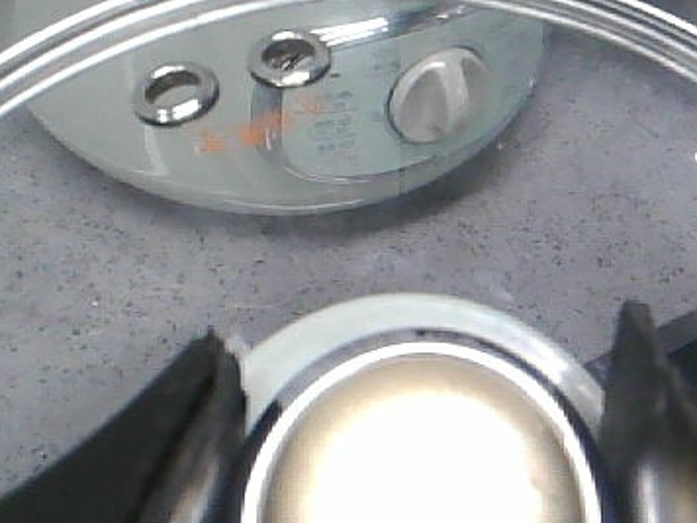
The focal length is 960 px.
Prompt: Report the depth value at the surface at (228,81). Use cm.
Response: 31.9

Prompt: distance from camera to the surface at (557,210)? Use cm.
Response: 41.7

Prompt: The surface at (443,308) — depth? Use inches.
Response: 4.6

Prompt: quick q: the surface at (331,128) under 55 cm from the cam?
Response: yes

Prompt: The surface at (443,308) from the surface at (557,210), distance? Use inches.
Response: 12.3

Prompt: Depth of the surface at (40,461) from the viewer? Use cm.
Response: 35.0

